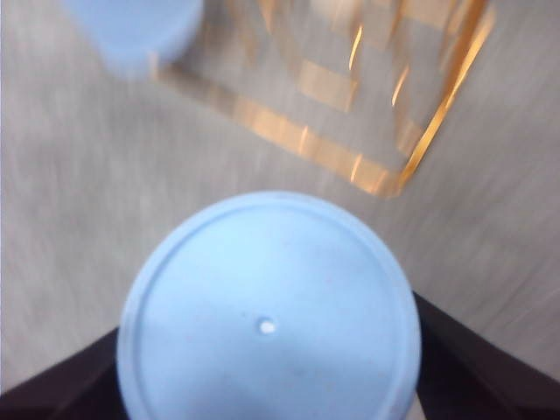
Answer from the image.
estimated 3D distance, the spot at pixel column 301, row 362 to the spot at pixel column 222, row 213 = 34 mm
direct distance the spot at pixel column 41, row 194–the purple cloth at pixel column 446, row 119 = no purple cloth in this image
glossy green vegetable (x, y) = no glossy green vegetable in view
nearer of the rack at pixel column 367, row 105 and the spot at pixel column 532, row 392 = the spot at pixel column 532, row 392
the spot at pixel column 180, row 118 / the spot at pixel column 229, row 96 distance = 42 mm
